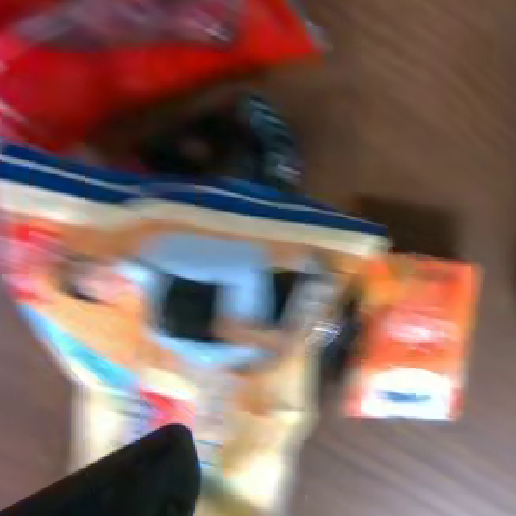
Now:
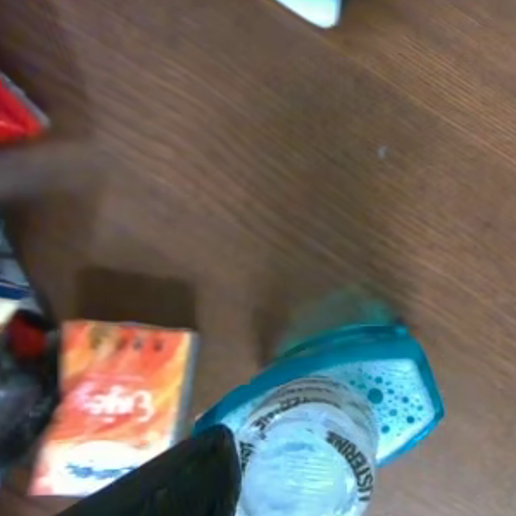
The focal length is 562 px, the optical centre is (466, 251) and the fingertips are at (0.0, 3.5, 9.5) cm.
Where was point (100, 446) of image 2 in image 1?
[407, 372]
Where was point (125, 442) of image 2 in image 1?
[429, 369]
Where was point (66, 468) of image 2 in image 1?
[376, 393]
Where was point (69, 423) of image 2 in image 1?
[377, 351]
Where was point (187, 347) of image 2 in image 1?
[472, 279]
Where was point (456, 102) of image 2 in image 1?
out of view
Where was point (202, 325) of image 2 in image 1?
[464, 254]
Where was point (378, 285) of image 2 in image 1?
out of view
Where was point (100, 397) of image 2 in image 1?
[404, 327]
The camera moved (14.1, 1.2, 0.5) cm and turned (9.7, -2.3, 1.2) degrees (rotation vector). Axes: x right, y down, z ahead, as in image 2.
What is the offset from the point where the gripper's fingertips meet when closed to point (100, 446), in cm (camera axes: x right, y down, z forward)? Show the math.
Match in image 1: (407, 372)
Lens distortion: small
With the camera's turn undone = (407, 372) rotated by (-9.7, 2.3, -1.2) degrees = (431, 477)
Disparity in x = 431 - 100 = 331 px
Pixels from centre = 431 - 466 = -35 px
Depth = (focal length * move right - pixels from centre * move ahead) / disparity = (562 * 14.1 - (-35) * 0.5) / 331 = (7924.2 - (-17.5)) / 331 = 7941.7 / 331 = 24.0 cm
Right of the camera: about -15.8 cm
Down from the camera: about 8.4 cm
From the fingertips = (right, down, depth) - fingertips = (-15.8, 8.4, 24.0) - (0.0, 3.5, 9.5) = (-15.8, 4.9, 14.5) cm
Between the fingers? no
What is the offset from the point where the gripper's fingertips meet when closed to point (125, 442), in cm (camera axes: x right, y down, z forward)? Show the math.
Match in image 1: (429, 369)
Lens distortion: small
With the camera's turn undone = (429, 369) rotated by (-9.7, 2.3, -1.2) degrees = (454, 473)
Disparity in x = 454 - 125 = 329 px
Pixels from centre = 454 - 466 = -12 px
Depth = (focal length * move right - pixels from centre * move ahead) / disparity = (562 * 14.1 - (-12) * 0.5) / 329 = (7924.2 - (-6)) / 329 = 7930.2 / 329 = 24.1 cm
Right of the camera: about -14.8 cm
Down from the camera: about 8.3 cm
From the fingertips = (right, down, depth) - fingertips = (-14.8, 8.3, 24.1) - (0.0, 3.5, 9.5) = (-14.8, 4.8, 14.6) cm
Between the fingers? no
